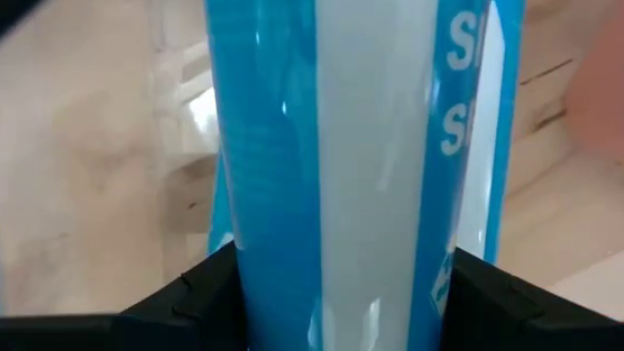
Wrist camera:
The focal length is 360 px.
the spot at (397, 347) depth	6.7 cm.
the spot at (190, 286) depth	7.0 cm.
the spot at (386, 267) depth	6.3 cm.
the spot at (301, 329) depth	6.6 cm.
